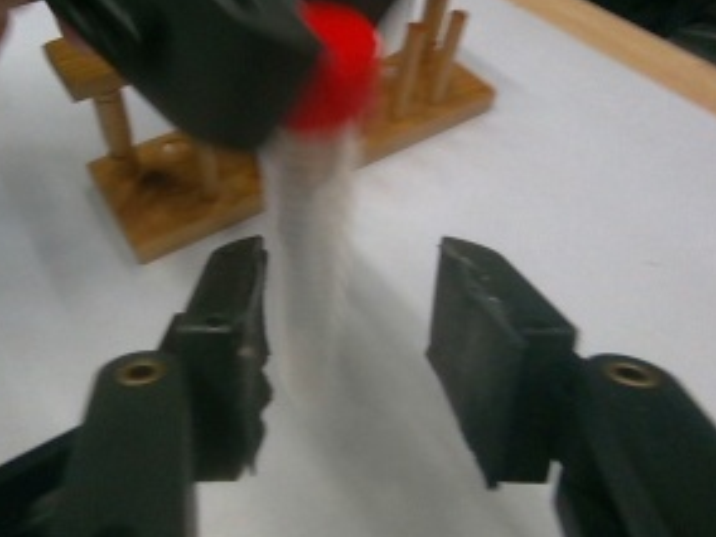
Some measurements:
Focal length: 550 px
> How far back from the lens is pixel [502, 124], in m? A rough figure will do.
0.35 metres
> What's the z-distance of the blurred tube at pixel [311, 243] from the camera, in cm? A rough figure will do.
11 centimetres
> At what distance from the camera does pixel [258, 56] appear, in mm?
63 millimetres
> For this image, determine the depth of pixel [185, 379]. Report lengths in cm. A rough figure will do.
7 centimetres
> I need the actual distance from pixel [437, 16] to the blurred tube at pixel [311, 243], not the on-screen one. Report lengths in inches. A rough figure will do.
10 inches
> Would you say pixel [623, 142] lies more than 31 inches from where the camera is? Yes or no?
no
